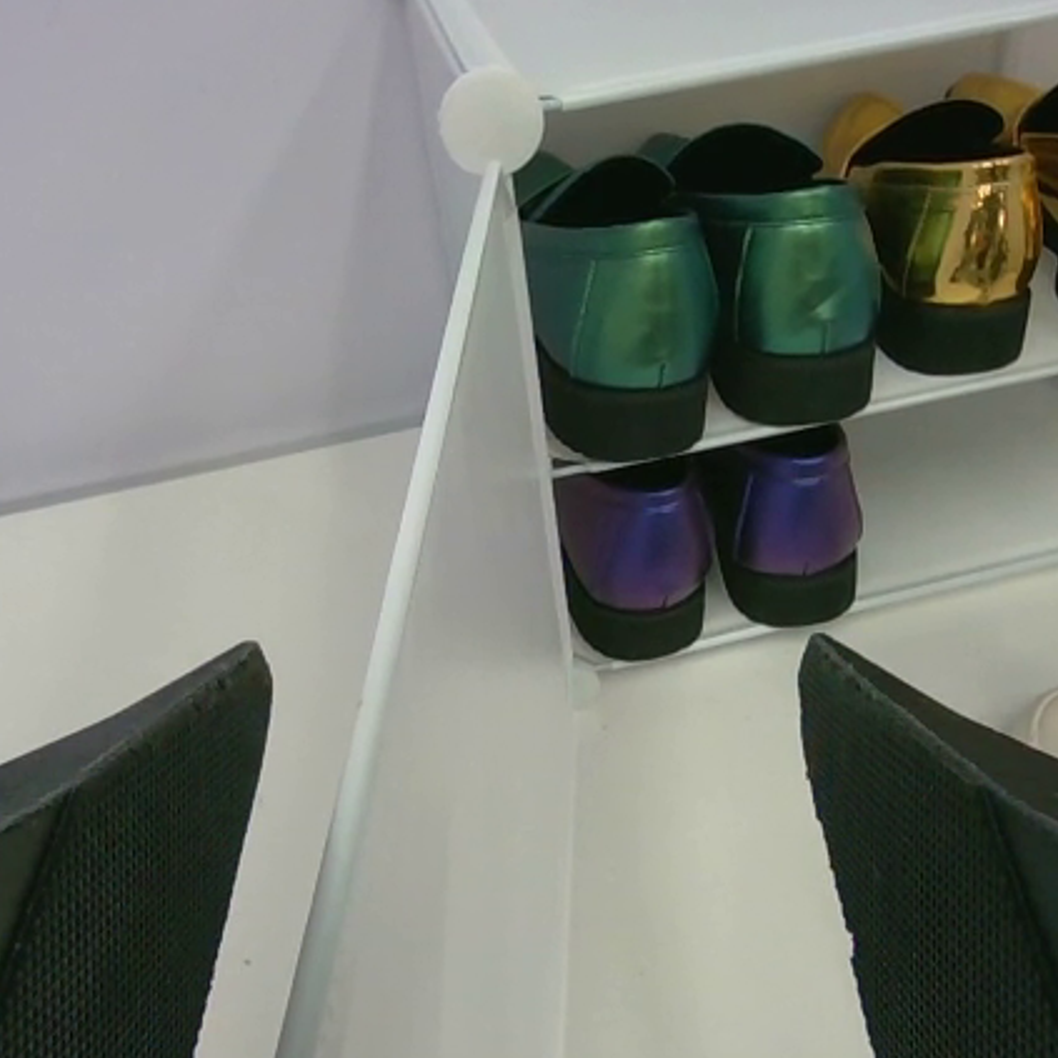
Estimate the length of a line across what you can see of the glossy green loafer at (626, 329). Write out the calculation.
Real size: about 14.0 cm
Edges: (604, 162), (644, 457)
Size in the image = sqrt((644 - 604)^2 + (457 - 162)^2) = 298 px
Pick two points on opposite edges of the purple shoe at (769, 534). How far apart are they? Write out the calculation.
Real size: about 7.7 cm
Edges: (718, 546), (860, 515)
Size in the image = sqrt((860 - 718)^2 + (546 - 515)^2) = 145 px
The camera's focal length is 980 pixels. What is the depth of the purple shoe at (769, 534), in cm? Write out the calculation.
Distance = focal length * real size / size in the image = 980 * 7.7 / 145 = 52.0 cm
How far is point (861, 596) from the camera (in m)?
0.569
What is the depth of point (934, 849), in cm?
9.7
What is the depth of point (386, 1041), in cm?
16.3
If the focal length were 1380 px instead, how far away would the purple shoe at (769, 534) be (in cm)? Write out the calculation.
Distance = focal length * real size / size in the image = 1380 * 7.7 / 145 = 73.3 cm
